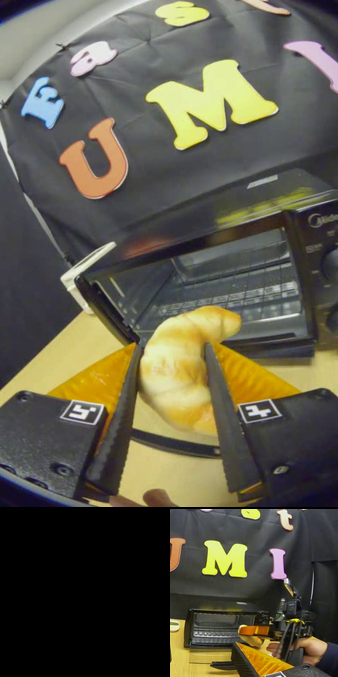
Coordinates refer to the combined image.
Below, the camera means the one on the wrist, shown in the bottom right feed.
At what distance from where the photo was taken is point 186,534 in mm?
799

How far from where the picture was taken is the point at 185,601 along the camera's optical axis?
0.81 meters

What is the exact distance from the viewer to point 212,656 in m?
0.43

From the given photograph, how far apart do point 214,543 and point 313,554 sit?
92.0 centimetres

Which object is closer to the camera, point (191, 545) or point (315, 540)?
point (191, 545)

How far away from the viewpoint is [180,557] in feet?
2.58

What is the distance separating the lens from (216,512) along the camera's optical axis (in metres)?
0.89

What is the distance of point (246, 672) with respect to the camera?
0.330 ft

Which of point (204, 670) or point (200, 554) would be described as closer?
point (204, 670)

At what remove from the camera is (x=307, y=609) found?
1237mm

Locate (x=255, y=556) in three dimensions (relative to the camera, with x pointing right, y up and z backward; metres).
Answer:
(0.029, 0.319, -1.037)

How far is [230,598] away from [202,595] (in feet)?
0.64

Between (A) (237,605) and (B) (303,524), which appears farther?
(B) (303,524)

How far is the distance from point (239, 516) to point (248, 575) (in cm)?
57.7

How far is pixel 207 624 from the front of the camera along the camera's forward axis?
618mm

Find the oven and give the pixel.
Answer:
(223, 627)

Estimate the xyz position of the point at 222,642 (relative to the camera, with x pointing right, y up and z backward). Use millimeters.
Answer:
(-112, -220, -491)

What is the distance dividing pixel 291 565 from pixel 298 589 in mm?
233
